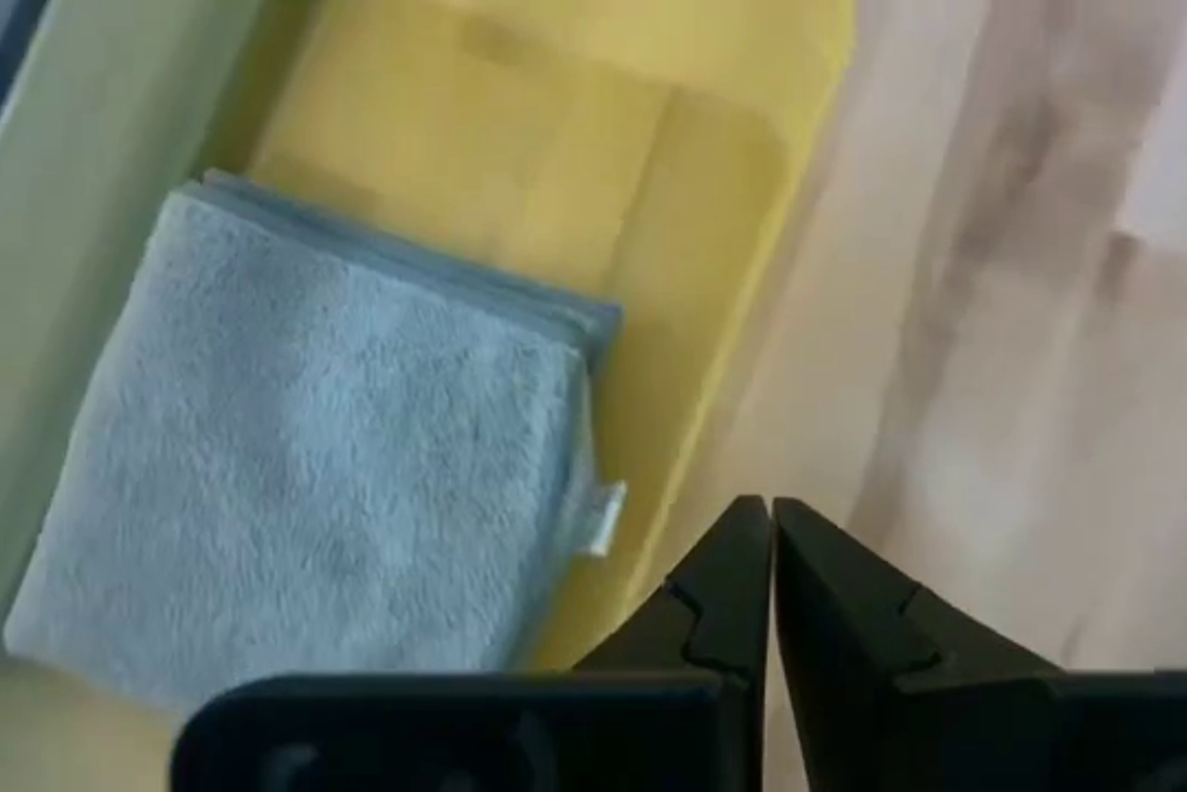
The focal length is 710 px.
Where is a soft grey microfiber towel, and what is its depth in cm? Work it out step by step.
Position in the image: (324, 498)
Edge pixels: (82, 410), (551, 591)
Apparent size = √((551 − 82)² + (591 − 410)²) = 503 px
True size ≈ 14.5 cm
Distance = focal length × true size ÷ apparent size = 710 × 14.5 ÷ 503 = 20.5 cm
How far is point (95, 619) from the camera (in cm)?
20.4
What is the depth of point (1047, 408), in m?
0.22
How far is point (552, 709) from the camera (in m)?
0.04
